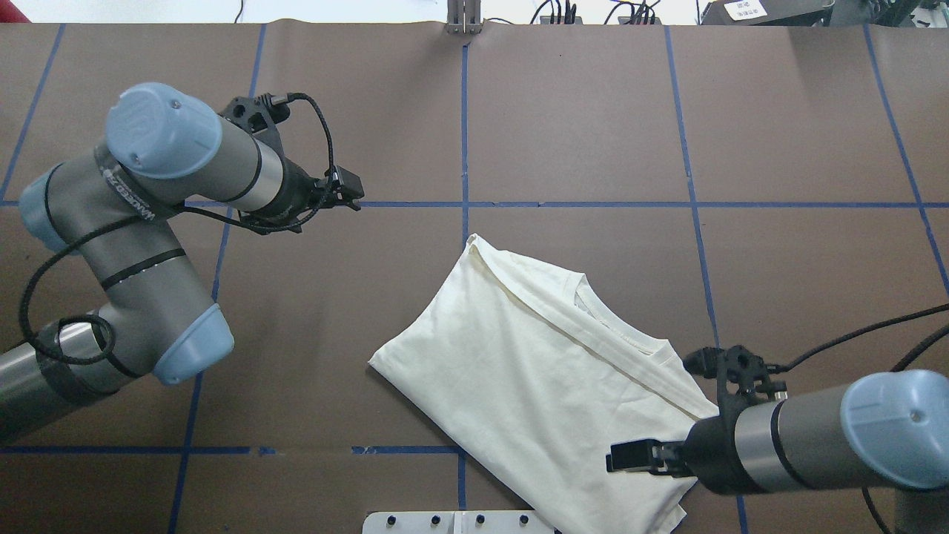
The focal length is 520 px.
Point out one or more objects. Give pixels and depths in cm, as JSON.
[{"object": "aluminium frame post", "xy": [463, 16], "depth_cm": 99.0}, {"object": "black box on desk", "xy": [715, 12], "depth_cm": 112.1}]
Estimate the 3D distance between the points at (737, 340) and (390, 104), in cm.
72.7
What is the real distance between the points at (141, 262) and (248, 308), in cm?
37.9
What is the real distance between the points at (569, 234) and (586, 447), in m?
0.344
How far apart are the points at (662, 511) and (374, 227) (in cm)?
61.6
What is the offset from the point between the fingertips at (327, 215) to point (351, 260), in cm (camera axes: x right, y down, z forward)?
0.3, 6.2, 13.1
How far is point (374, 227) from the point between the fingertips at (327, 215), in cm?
16.4
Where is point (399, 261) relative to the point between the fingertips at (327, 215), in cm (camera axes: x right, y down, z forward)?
8.2, 6.3, 13.2
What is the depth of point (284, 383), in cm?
79.0
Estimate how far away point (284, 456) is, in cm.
75.3
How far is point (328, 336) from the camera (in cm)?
81.6
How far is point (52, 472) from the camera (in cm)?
73.6
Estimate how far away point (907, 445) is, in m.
0.333
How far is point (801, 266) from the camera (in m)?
0.861
